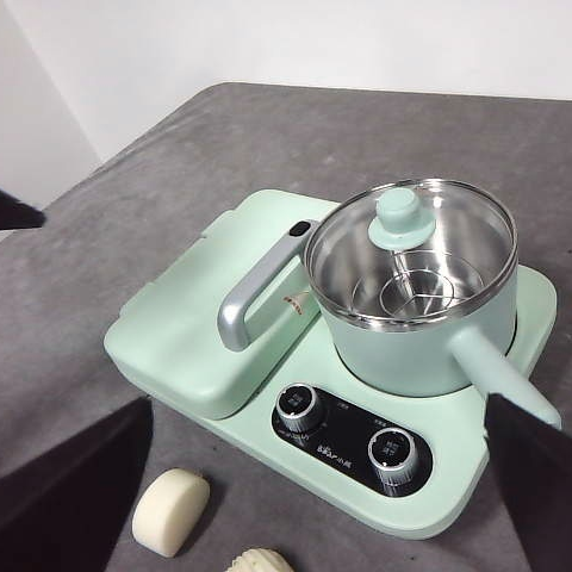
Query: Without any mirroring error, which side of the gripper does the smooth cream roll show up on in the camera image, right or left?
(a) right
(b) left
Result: (b) left
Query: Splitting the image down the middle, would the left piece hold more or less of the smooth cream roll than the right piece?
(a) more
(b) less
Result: (a) more
